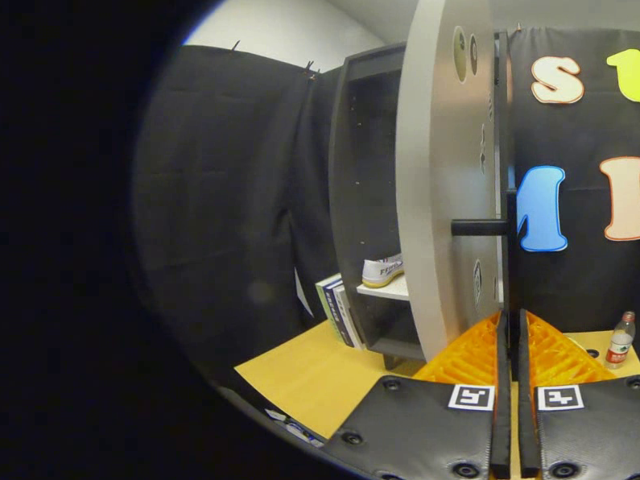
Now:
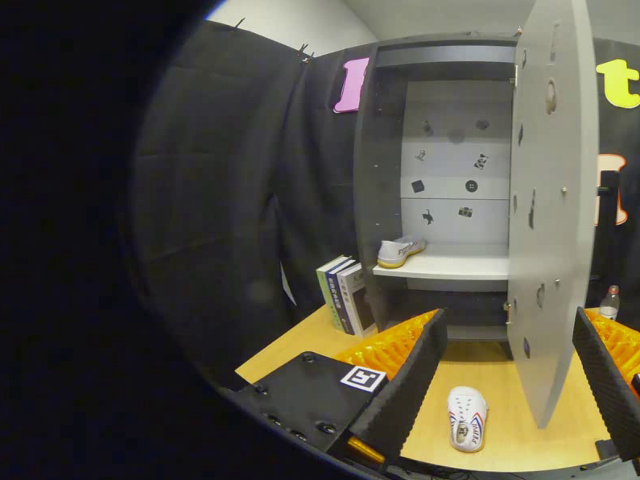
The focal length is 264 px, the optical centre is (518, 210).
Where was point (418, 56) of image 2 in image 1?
[384, 65]
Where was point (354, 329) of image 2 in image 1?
[353, 342]
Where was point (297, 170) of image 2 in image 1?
[309, 184]
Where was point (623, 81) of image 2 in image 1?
[639, 73]
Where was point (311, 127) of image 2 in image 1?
[319, 143]
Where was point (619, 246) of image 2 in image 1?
out of view
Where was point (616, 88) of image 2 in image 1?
[631, 81]
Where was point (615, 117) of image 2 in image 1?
[633, 113]
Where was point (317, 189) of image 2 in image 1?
[328, 203]
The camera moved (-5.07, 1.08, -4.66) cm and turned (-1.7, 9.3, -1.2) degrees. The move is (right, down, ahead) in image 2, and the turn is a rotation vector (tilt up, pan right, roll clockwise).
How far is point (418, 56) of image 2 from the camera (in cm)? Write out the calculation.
In image 1: (384, 65)
Lens distortion: too large to triangulate
Estimated depth ~ 21.9 cm
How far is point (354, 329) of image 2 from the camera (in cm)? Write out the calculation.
In image 1: (353, 342)
Lens distortion: too large to triangulate
Estimated depth ~ 30.0 cm
